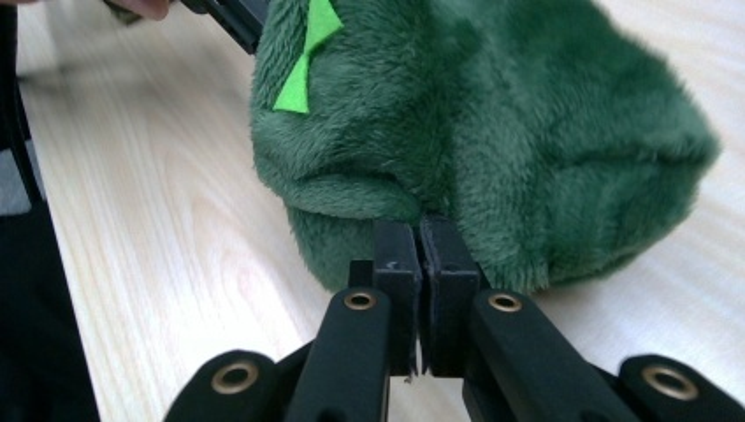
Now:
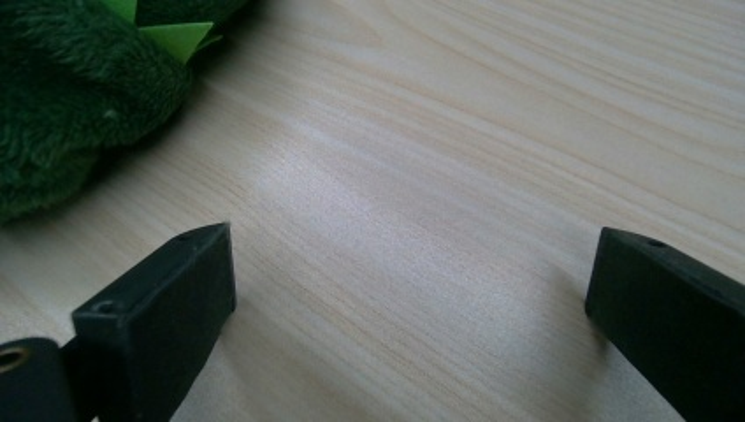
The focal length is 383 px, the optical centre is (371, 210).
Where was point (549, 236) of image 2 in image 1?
out of view
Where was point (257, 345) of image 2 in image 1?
out of view
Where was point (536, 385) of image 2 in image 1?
out of view
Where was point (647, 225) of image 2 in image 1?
out of view
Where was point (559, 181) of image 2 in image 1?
out of view
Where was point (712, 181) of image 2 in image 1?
out of view
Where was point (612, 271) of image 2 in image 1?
on the gripper
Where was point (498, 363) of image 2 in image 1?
out of view
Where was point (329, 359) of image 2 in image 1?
out of view
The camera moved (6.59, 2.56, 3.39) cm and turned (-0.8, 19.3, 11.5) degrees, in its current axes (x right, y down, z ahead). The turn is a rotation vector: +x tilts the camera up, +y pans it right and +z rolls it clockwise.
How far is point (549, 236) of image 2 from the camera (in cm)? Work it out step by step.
Match in image 1: out of view, so can't triangulate
Depth ≈ 10.7 cm
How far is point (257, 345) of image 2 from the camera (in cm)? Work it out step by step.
Match in image 1: out of view, so can't triangulate
Depth ≈ 9.4 cm
